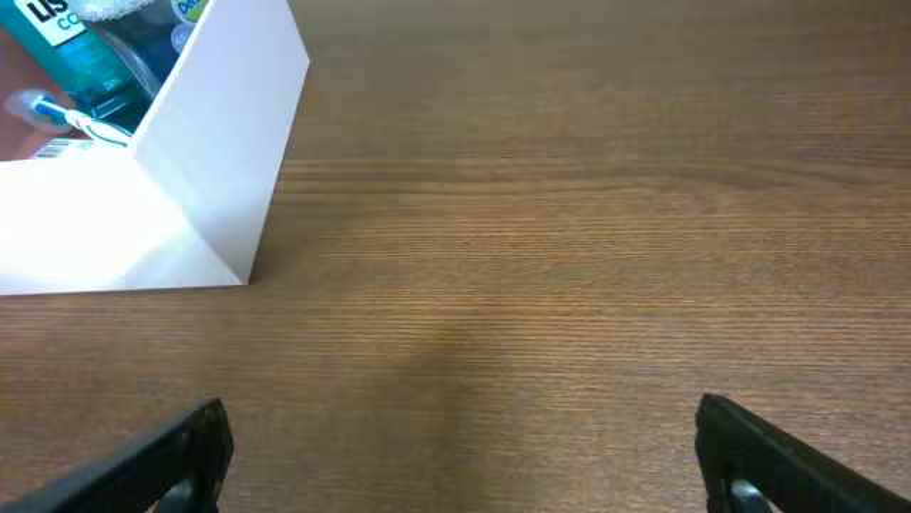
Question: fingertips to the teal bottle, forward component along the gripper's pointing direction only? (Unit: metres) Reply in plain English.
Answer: 0.197 meters in the pointing direction.

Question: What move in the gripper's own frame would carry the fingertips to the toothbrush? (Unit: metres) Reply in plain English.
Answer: 0.251 meters left, 0.038 meters up and 0.212 meters forward, gripper frame.

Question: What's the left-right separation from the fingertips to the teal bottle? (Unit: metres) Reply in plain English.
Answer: 0.206 meters left, approximately.

